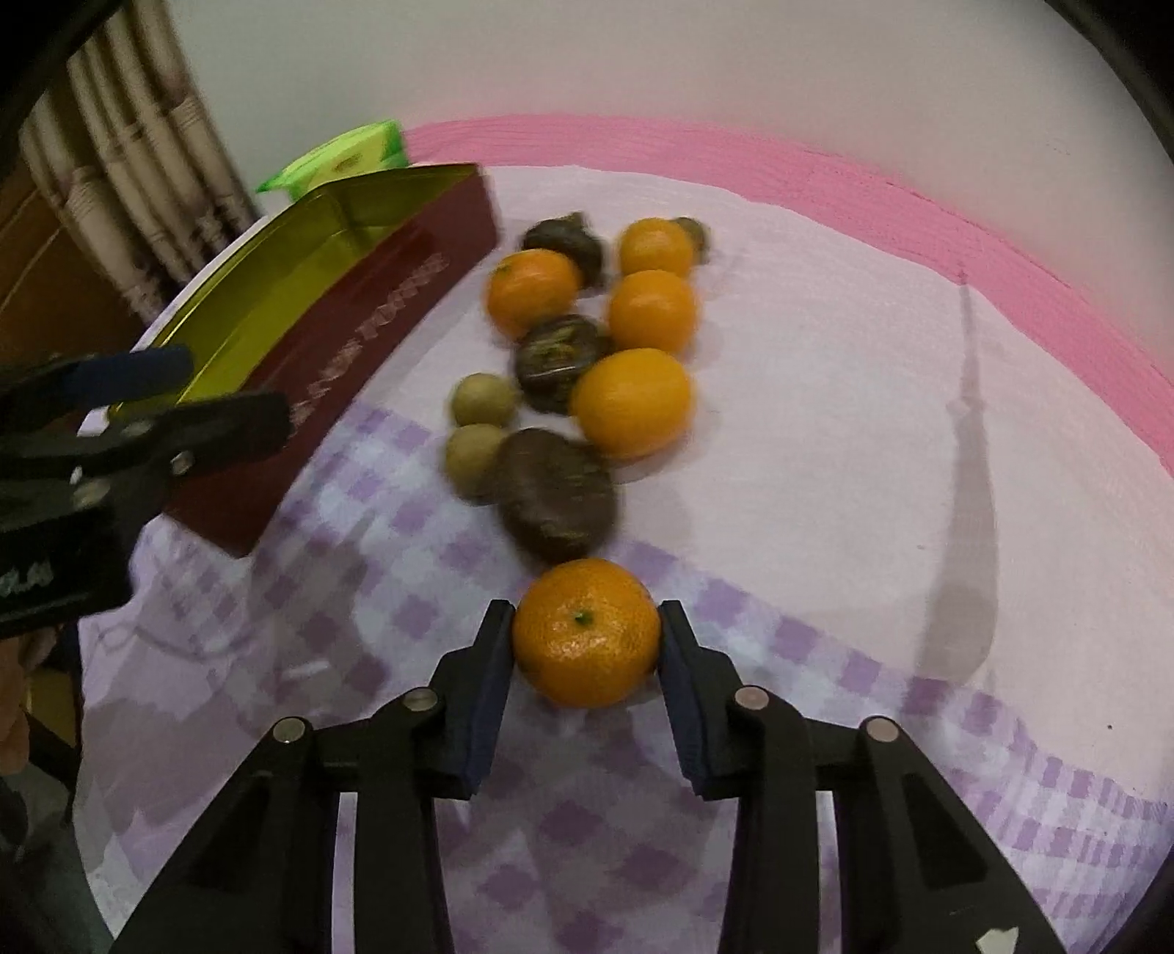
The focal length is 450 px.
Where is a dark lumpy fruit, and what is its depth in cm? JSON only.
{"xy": [556, 494], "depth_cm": 12.3}
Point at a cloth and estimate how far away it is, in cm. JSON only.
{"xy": [886, 448], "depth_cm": 14.6}
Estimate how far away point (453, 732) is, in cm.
7.0
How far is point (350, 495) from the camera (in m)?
0.162
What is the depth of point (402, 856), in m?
0.042
